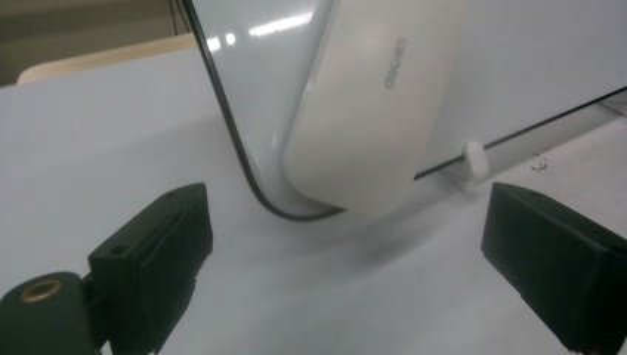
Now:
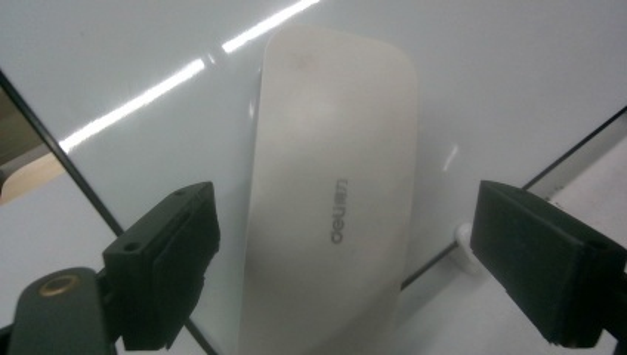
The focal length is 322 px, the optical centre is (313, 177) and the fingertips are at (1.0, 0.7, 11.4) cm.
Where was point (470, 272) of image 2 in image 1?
[466, 192]
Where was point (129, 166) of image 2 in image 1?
out of view
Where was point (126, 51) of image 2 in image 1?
out of view
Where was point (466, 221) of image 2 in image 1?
[474, 140]
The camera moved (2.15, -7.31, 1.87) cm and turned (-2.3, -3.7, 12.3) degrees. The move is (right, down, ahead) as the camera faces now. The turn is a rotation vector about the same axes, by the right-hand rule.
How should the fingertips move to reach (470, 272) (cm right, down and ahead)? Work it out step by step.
Match in image 1: (466, 192)
Lens distortion: small
With the camera's turn undone = (466, 192) rotated by (2.3, 3.7, -12.3) degrees = (491, 143)
Parallax in y = 143 − 272 = -129 px
Pixels from centre = 143 − 177 = -34 px
Depth = (focal length × move down − pixels from centre × move ahead) ÷ parallax = (322 × (-7.31) − (-34) × 1.87) ÷ (-129) = (-2353.82 − (-63.58)) ÷ (-129) = -2290.24 ÷ (-129) = 17.8 cm
Right of the camera = (x − centre x) × depth ÷ focal length = (470 − 313) × 17.8 ÷ 322 = 8.7 cm
Down from the camera = (y − centre y) × depth ÷ focal length = (272 − 177) × 17.8 ÷ 322 = 5.3 cm
Offset = (right, down, depth) − fingertips = (8.7, 5.3, 17.8) − (1.0, 0.7, 11.4) = (7.7, 4.6, 6.4) cm
Would closing now pinch that exact spot? no
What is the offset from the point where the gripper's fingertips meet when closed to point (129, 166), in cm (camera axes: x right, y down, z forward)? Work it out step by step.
Match in image 1: out of view, so can't triangulate
Depth ≈ 12.2 cm
Right of the camera = (x − centre x) × depth ÷ focal length = (129 − 313) × 12.2 ÷ 322 = -7.0 cm
Down from the camera = (y − centre y) × depth ÷ focal length = (166 − 177) × 12.2 ÷ 322 = -0.4 cm
Offset = (right, down, depth) − fingertips = (-7.0, -0.4, 12.2) − (1.0, 0.7, 11.4) = (-8.0, -1.1, 0.8) cm
Would closing now pinch that exact spot? no
